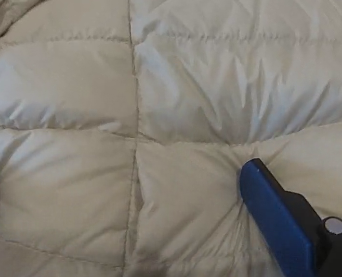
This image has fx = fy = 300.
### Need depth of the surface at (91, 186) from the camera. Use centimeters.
It's 9.5cm away.

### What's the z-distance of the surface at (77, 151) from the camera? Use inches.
It's about 3.9in away.

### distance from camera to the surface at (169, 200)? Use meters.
The camera is 0.099m from the surface at (169, 200).

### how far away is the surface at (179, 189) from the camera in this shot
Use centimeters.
Close to 10.2cm.

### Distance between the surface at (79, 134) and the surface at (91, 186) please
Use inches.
That's roughly 0.8in.

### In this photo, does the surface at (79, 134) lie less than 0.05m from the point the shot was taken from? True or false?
false

